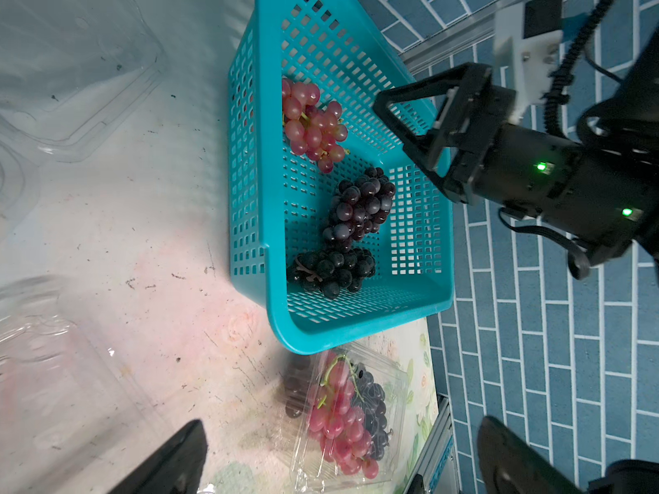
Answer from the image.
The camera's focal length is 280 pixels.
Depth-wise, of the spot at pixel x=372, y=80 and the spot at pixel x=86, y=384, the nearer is the spot at pixel x=86, y=384.
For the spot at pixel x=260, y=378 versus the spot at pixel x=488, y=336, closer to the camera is the spot at pixel x=260, y=378.
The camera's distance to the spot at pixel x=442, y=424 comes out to 0.640 metres.
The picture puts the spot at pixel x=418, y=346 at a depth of 0.561 metres.
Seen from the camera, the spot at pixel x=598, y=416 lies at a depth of 0.487 metres.
